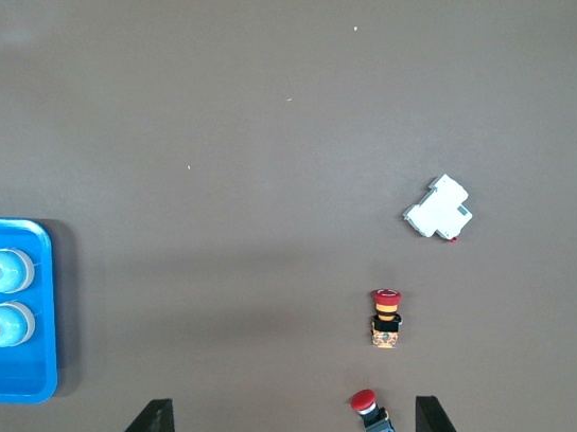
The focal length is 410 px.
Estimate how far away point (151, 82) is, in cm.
55.6
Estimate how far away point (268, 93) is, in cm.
55.5
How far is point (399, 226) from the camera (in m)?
0.572
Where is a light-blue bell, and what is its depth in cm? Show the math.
Pixel: (6, 269)
Edges: (7, 249), (7, 292)
Size in pixels = 292 − 249 = 43 px
Physical size ≈ 5.9 cm
Depth = focal length × physical size ÷ size in pixels = 410 × 5.9 ÷ 43 = 56.3 cm
